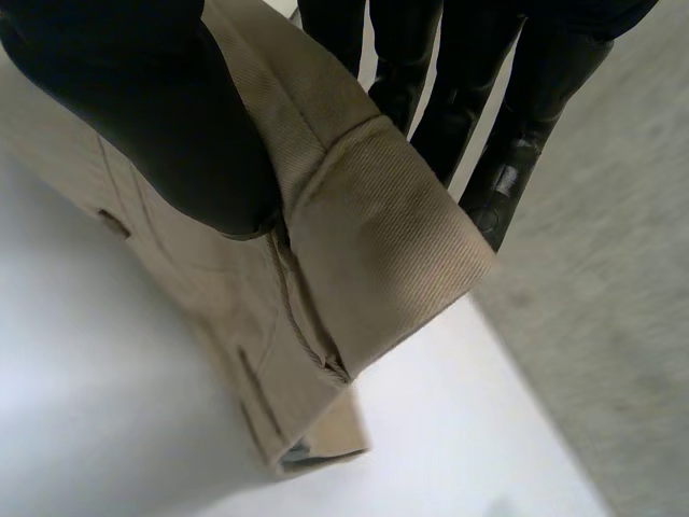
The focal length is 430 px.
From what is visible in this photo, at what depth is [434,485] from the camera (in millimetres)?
420

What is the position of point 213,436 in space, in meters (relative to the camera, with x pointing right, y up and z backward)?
(-0.092, -0.132, -0.307)

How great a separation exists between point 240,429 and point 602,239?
0.561 m

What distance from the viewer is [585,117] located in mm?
615

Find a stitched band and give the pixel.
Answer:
(377, 238)

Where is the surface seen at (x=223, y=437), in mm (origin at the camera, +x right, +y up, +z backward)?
(-87, -135, -311)

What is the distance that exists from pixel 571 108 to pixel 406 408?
49.9 centimetres

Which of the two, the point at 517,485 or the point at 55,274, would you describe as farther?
the point at 517,485

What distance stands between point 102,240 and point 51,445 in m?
0.155

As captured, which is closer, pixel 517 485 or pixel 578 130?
pixel 517 485

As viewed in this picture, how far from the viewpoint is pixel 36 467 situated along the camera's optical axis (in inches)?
9.18

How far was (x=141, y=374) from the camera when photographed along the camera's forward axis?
0.299m

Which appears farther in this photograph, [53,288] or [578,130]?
[578,130]

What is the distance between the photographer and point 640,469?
1.964ft

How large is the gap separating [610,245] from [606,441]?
0.290 metres

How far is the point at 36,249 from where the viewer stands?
0.299m

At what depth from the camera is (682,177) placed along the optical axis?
55.0 centimetres

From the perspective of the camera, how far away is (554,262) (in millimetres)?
653
